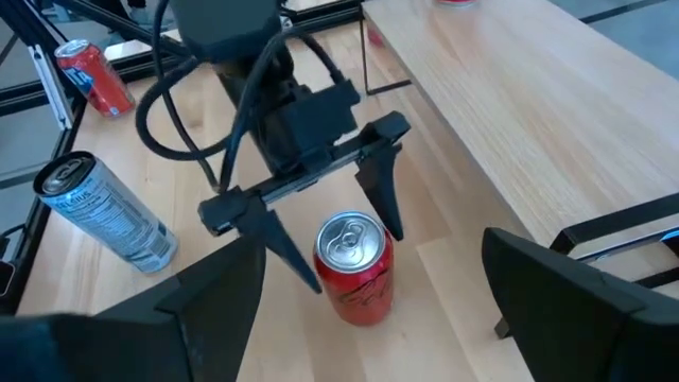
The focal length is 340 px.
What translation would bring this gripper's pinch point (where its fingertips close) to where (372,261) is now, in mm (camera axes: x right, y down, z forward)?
(13, 31, 139)

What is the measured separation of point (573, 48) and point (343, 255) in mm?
306

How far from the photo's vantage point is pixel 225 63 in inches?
8.39

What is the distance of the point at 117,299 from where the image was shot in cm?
39.3

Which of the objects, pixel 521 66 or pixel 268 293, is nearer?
pixel 521 66

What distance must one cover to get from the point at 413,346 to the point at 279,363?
128 millimetres

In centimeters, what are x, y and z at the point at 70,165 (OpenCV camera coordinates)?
(-24.4, -2.4, 31.1)

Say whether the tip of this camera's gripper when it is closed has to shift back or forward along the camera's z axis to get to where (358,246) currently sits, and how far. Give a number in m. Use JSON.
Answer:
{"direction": "forward", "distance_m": 0.145}

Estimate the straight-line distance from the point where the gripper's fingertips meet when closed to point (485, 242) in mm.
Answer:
35

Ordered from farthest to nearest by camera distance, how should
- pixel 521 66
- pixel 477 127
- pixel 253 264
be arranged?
pixel 521 66 > pixel 477 127 > pixel 253 264

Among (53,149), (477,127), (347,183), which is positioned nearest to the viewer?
(477,127)

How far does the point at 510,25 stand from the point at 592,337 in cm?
39.9

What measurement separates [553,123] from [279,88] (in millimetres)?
219

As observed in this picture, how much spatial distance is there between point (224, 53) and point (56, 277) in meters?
0.403

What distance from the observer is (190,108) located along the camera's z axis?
1.979ft

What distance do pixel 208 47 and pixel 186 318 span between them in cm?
17.2

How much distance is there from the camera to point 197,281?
0.071 m

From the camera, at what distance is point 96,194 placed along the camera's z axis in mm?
306

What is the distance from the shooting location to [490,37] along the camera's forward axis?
1.196ft

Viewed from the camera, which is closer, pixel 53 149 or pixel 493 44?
pixel 493 44

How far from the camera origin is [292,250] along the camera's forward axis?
0.253 meters

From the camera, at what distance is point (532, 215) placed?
230 millimetres

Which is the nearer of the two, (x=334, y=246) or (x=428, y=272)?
(x=334, y=246)

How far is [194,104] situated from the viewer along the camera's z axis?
611mm

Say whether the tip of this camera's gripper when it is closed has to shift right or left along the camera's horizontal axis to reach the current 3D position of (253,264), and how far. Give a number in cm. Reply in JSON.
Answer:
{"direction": "left", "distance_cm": 3.4}

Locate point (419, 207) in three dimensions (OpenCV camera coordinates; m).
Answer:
(0.097, 0.019, 0.418)

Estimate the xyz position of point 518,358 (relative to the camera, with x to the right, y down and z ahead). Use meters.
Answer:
(0.160, 0.148, 0.307)
